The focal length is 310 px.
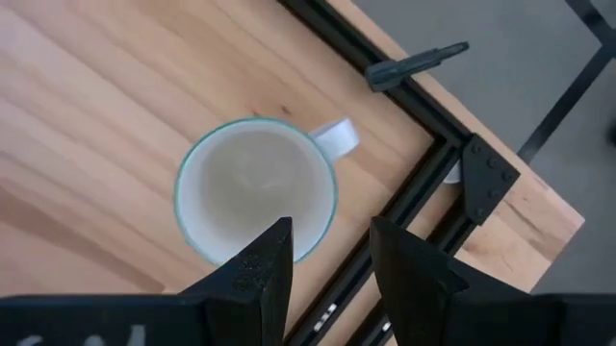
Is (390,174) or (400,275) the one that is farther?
(390,174)

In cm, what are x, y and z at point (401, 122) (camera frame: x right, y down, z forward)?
(9.1, -5.0, 29.5)

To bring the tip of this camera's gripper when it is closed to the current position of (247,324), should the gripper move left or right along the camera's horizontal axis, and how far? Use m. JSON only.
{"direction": "left", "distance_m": 0.020}

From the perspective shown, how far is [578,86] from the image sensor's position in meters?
1.312

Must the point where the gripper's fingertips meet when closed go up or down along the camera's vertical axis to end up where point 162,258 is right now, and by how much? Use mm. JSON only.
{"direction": "down", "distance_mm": 54}

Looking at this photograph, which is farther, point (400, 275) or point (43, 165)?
point (43, 165)

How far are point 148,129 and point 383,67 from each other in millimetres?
199

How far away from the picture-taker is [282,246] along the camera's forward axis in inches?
3.21

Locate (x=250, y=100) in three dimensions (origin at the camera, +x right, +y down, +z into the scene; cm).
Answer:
(-4.7, -6.4, 27.0)

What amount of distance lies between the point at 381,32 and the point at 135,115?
8.86 inches

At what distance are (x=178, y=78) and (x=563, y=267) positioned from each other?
1785 millimetres

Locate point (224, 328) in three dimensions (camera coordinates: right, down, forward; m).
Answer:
(-0.011, 0.021, 0.042)

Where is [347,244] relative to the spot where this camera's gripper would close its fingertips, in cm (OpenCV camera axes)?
(3.0, 4.8, 19.1)

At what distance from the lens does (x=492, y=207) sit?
0.948ft

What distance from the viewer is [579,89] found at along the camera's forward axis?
1315 mm

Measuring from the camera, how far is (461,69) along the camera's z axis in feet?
3.963

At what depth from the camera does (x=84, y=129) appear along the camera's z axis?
0.821 ft

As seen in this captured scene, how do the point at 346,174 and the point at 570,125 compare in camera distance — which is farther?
the point at 570,125

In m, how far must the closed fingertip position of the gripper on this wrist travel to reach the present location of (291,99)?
0.188

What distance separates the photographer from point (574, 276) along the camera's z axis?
1420 millimetres

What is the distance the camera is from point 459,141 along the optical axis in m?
0.286

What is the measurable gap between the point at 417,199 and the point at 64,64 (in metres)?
0.314

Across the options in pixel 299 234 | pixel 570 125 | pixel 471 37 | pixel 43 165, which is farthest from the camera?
pixel 570 125

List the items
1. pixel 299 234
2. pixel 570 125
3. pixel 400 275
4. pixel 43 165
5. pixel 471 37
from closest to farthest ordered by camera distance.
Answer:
pixel 400 275, pixel 299 234, pixel 43 165, pixel 471 37, pixel 570 125

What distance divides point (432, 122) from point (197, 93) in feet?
0.676

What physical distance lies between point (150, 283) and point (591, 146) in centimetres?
178.1

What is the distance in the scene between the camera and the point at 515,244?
1.061ft
